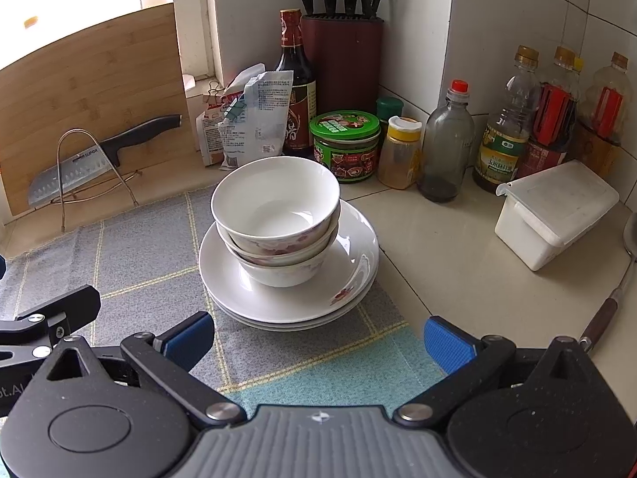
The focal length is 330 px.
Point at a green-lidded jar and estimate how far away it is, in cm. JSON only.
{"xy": [346, 144], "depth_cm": 43.0}
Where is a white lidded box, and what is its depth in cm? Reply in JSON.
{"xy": [555, 212], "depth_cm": 31.9}
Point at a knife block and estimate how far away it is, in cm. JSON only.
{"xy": [343, 59], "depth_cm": 44.4}
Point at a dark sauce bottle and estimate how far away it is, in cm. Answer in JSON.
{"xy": [298, 85], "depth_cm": 44.0}
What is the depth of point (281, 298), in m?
0.310
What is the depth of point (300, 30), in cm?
39.9
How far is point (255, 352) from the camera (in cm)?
28.8
